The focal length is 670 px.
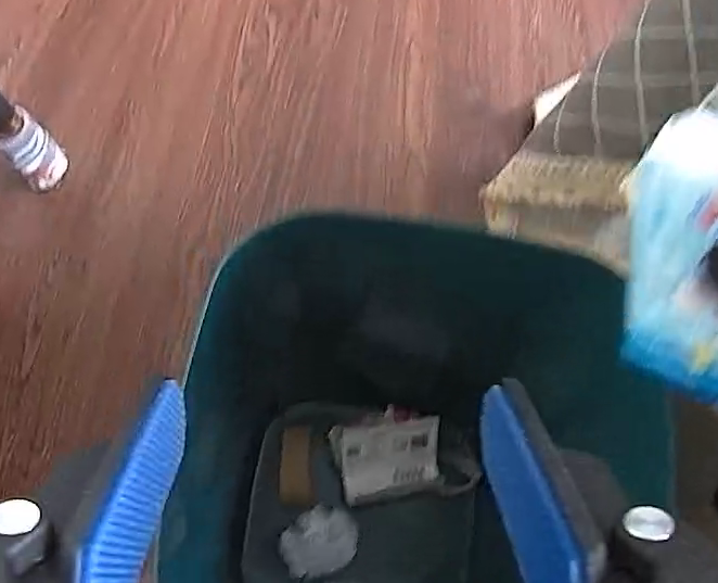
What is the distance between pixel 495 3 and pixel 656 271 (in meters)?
0.73

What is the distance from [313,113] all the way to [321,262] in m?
0.38

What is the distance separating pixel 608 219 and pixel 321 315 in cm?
24.0

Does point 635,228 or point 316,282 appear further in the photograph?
point 316,282

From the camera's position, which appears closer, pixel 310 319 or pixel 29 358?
pixel 310 319

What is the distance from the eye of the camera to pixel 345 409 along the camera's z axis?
1.775 feet

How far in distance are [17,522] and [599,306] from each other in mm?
309

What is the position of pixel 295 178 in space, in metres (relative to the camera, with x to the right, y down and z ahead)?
(-0.063, -0.111, 0.651)

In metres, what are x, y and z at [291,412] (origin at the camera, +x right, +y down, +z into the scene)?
(-0.054, 0.098, 0.532)

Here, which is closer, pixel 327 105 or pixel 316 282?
pixel 316 282

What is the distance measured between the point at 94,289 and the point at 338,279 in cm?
31.6

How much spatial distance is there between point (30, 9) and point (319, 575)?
72.4cm

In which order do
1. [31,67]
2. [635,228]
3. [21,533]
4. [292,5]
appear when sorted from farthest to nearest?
[292,5], [31,67], [635,228], [21,533]

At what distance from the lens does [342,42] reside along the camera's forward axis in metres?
0.73

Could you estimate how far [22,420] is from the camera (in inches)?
20.59

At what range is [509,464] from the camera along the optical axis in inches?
4.15

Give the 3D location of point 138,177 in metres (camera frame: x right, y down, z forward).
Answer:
(-0.220, -0.111, 0.632)

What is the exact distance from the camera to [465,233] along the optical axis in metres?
0.32

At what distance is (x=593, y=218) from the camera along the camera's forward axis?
1.641 ft

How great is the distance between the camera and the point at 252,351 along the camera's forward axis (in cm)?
39.1

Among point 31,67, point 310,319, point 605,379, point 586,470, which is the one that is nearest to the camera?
point 586,470

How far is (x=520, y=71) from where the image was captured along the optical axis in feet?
2.44

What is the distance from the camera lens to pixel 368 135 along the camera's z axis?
681 millimetres
